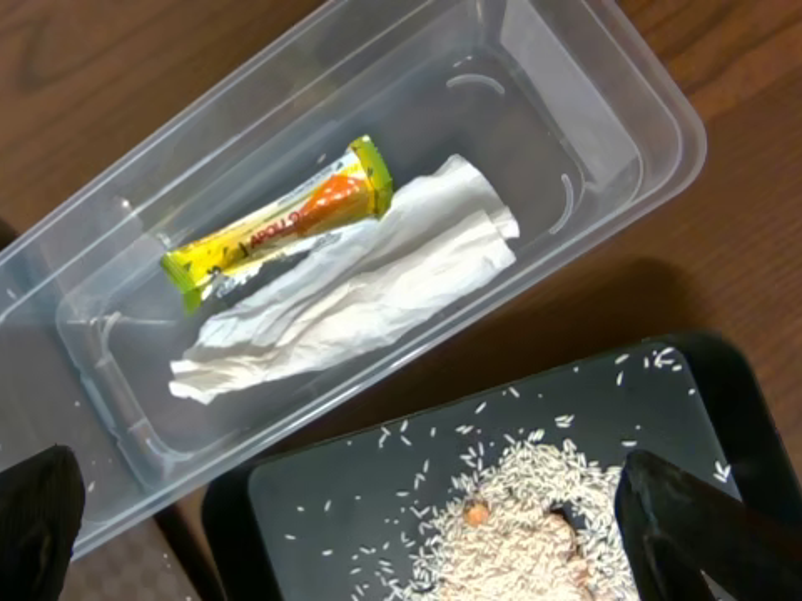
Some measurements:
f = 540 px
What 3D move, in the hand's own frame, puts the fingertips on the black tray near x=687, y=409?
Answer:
6.7 inches right / 3.6 inches down / 5.9 inches forward
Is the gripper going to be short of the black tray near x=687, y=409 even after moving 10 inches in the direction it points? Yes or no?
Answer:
no
